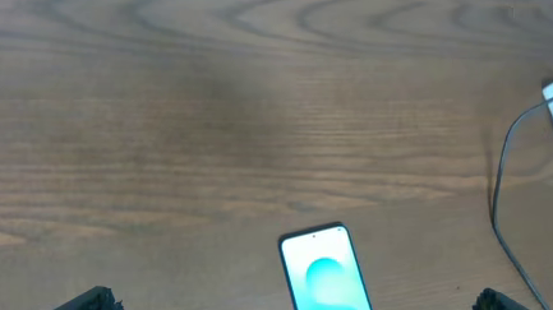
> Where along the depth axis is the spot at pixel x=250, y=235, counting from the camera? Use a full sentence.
Seen from the camera, the spot at pixel x=250, y=235 lies at a depth of 415 millimetres.
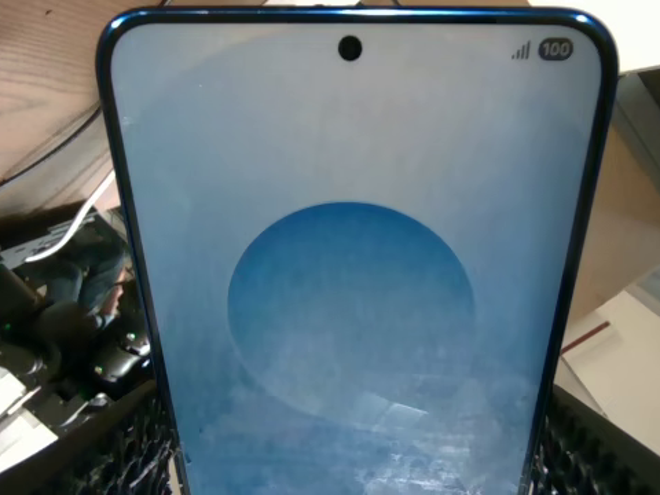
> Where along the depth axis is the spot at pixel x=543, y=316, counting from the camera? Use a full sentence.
Seen from the camera, the spot at pixel x=543, y=316 lies at a depth of 75 millimetres.
